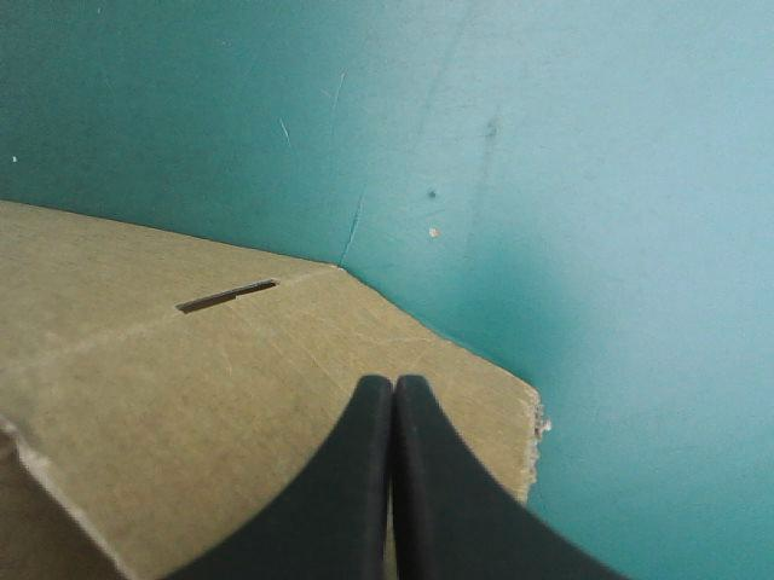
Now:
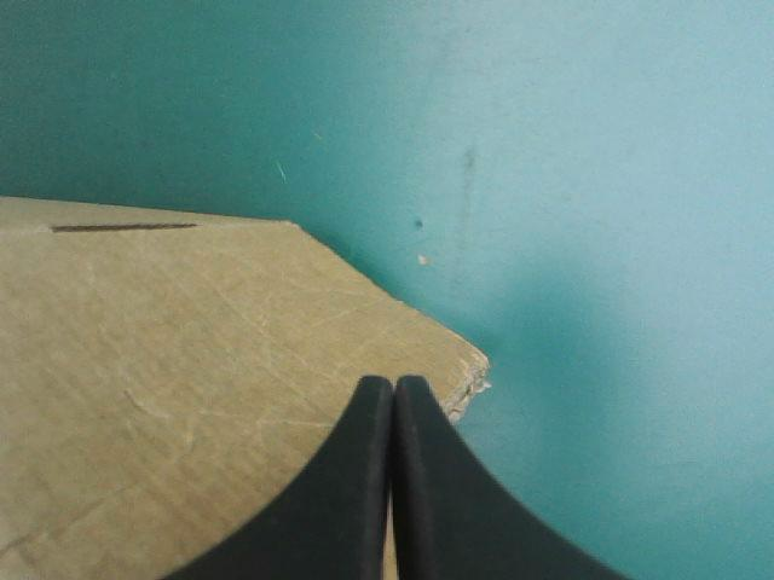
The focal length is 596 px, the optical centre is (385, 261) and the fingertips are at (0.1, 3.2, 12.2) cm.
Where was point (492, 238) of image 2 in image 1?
[510, 214]
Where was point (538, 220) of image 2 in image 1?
[560, 197]
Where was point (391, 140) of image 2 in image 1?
[409, 105]
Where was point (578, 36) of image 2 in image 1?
[618, 5]
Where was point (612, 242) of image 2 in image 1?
[636, 225]
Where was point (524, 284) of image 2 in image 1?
[538, 265]
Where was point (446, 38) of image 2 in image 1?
out of view
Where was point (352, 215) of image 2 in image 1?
[363, 185]
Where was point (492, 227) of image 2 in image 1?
[511, 202]
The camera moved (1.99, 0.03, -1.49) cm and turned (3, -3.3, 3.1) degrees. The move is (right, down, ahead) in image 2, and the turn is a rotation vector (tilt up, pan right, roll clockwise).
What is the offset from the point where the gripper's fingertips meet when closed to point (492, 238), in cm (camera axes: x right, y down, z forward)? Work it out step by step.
Same point in image 1: (510, 214)
Lens distortion: small
With the camera's turn undone = (510, 214) rotated by (-3, 3.3, -3.1) degrees = (544, 237)
Disparity in x = 544 - 492 = 52 px
Pixels from centre = 544 - 385 = 159 px
Depth = (focal length * move right - pixels from centre * move ahead) / disparity = (596 * 1.99 - 159 * (-1.49)) / 52 = (1186.04 - (-236.91)) / 52 = 1422.95 / 52 = 27.4 cm
Right of the camera = (x - centre x) * depth / focal length = (492 - 385) * 27.4 / 596 = 4.9 cm
Down from the camera = (y - centre y) * depth / focal length = (238 - 261) * 27.4 / 596 = -1.1 cm
From the fingertips = (right, down, depth) - fingertips = (4.9, -1.1, 27.4) - (0.1, 3.2, 12.2) = (4.8, -4.3, 15.2) cm
Between the fingers? no
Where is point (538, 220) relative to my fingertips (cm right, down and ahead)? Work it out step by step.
Same point in image 1: (560, 197)
Lens distortion: small
With the camera's turn undone = (560, 197) rotated by (-3, 3.3, -3.1) degrees = (594, 217)
Disparity in x = 594 - 538 = 56 px
Pixels from centre = 594 - 385 = 209 px
Depth = (focal length * move right - pixels from centre * move ahead) / disparity = (596 * 1.99 - 209 * (-1.49)) / 56 = (1186.04 - (-311.41)) / 56 = 1497.45 / 56 = 26.7 cm
Right of the camera = (x - centre x) * depth / focal length = (538 - 385) * 26.7 / 596 = 6.9 cm
Down from the camera = (y - centre y) * depth / focal length = (220 - 261) * 26.7 / 596 = -1.8 cm
From the fingertips = (right, down, depth) - fingertips = (6.9, -1.8, 26.7) - (0.1, 3.2, 12.2) = (6.8, -5.0, 14.5) cm
Between the fingers? no
